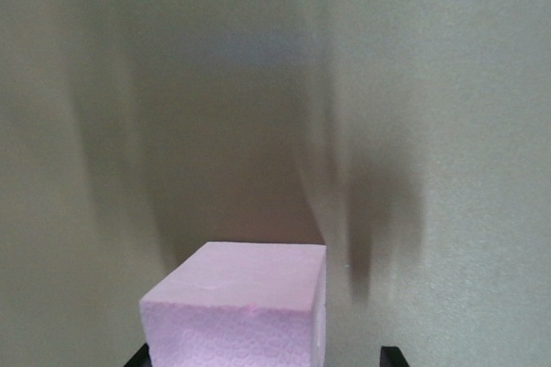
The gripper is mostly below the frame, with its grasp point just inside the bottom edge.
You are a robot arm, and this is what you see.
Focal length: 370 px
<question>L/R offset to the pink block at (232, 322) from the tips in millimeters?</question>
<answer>10 millimeters to the left.</answer>
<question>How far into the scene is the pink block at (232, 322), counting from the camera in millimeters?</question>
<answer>Roughly 118 millimeters.</answer>
